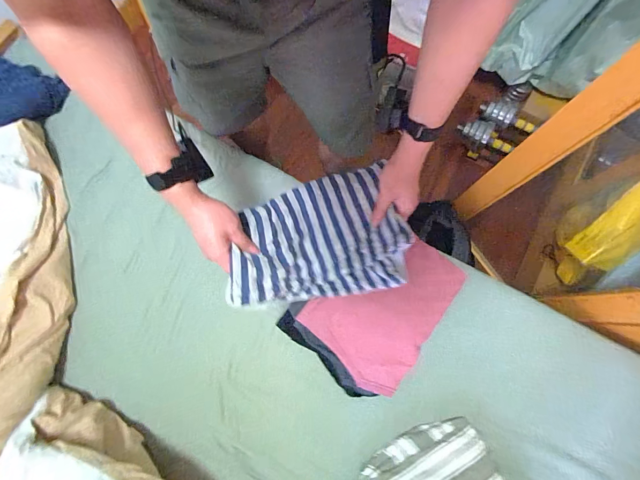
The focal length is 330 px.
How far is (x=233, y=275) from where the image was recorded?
498 mm

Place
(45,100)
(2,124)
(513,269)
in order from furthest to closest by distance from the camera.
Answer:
(513,269), (45,100), (2,124)

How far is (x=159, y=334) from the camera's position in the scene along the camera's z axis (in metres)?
0.773

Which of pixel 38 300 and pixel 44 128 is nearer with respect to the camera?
pixel 38 300

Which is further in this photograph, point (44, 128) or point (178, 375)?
point (44, 128)

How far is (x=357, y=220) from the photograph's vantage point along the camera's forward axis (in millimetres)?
585

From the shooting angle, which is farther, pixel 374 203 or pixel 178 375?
pixel 178 375

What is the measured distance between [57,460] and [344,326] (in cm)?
60.9

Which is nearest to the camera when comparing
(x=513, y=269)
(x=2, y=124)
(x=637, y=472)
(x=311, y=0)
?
(x=311, y=0)

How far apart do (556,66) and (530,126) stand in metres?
0.223

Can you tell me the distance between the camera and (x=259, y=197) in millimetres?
867

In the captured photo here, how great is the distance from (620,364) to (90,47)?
110.8cm

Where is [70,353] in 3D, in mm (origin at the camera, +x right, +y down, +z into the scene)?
(-588, 269, 768)

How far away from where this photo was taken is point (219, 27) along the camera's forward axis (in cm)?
53.9

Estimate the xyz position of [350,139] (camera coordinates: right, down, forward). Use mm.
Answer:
(75, -246, 791)

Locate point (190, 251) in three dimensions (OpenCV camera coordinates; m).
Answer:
(-0.325, 0.029, 0.817)

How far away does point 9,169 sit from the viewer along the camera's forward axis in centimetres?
76.0

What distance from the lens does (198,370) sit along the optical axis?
2.502ft

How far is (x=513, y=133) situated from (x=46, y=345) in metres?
1.695

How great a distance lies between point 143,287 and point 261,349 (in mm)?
329

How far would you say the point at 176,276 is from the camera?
2.648 ft

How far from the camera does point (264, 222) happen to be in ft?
1.863

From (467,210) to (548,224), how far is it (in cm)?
48.2
